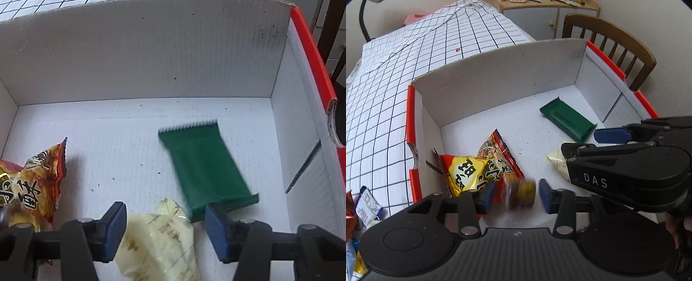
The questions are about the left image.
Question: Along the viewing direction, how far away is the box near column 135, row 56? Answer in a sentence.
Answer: From the viewpoint of this photo, the box near column 135, row 56 is 9 inches away.

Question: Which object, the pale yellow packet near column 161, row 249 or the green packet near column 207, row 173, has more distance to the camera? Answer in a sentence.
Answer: In terms of distance to the camera, between the pale yellow packet near column 161, row 249 and the green packet near column 207, row 173 the larger belongs to the green packet.

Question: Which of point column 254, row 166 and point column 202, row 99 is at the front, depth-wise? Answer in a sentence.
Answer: Of the two, point column 254, row 166 and point column 202, row 99, the one nearest the camera is point column 254, row 166.

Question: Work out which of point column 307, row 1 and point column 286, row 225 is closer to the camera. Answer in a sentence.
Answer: Between point column 307, row 1 and point column 286, row 225, the one closer to the camera is point column 286, row 225.

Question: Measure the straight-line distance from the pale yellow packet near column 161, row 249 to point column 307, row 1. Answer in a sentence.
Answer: Taking depth into account, the pale yellow packet near column 161, row 249 and point column 307, row 1 are 31 inches apart.

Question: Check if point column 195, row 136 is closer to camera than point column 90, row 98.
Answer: Yes.

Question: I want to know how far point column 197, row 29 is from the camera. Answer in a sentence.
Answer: The distance from the camera to point column 197, row 29 is 8 inches.

